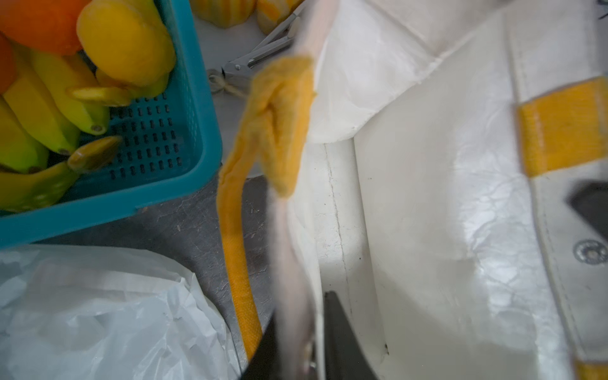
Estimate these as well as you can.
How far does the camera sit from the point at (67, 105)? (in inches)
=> 7.3
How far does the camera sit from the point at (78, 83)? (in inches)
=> 7.6
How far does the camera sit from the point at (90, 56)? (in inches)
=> 6.8
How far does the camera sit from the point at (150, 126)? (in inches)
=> 9.5
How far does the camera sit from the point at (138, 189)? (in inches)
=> 5.6
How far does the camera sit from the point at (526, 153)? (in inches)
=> 4.9
